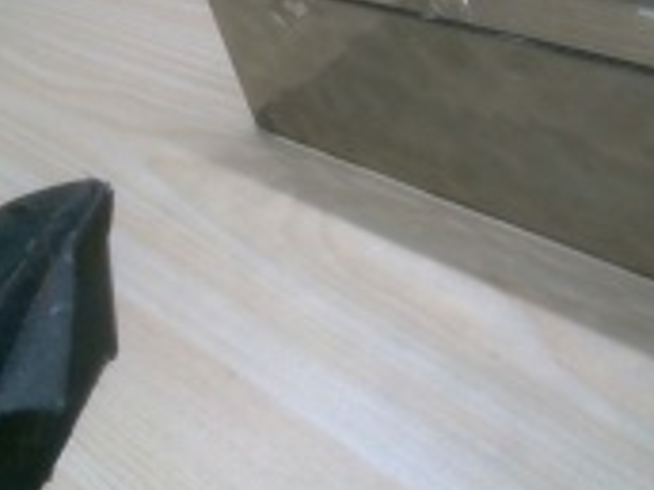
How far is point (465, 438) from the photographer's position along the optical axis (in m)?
0.223

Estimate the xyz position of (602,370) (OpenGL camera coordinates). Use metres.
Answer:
(0.075, -0.034, -0.227)

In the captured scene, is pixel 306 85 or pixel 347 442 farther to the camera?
pixel 306 85

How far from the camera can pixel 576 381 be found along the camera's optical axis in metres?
0.226

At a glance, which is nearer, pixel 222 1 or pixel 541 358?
pixel 541 358

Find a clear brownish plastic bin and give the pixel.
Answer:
[534, 74]

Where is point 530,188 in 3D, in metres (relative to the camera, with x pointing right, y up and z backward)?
(0.061, 0.017, -0.246)

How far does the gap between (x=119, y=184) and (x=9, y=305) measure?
266 mm

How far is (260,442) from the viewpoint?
0.779 feet

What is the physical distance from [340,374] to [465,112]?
8.5 centimetres

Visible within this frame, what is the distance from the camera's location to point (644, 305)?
236 mm

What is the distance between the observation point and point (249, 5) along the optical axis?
0.905 ft

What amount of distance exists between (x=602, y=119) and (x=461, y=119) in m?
0.048

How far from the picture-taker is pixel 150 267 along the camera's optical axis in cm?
29.7

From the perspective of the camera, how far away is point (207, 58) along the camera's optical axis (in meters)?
0.386

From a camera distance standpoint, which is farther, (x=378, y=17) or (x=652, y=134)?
(x=378, y=17)

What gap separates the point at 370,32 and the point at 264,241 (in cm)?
8.7

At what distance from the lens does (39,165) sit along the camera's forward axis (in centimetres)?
35.6
